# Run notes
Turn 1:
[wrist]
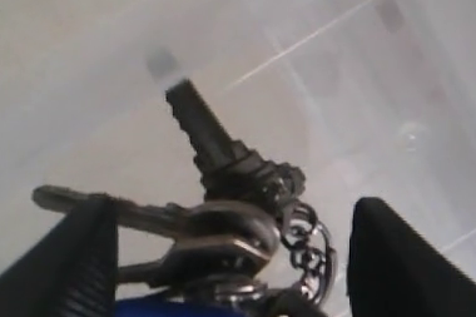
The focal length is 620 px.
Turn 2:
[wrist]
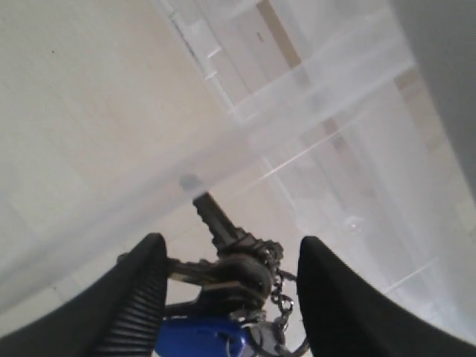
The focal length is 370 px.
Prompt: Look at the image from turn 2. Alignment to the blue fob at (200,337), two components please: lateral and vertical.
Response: 0.012 metres to the left, then 0.026 metres down

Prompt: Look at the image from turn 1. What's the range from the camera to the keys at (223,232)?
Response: 0.136 metres

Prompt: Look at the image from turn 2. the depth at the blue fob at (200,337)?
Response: 0.124 metres

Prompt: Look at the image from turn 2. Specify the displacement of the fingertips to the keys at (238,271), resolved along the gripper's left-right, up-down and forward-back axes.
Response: 0.001 metres to the right, then 0.007 metres down, then 0.004 metres forward

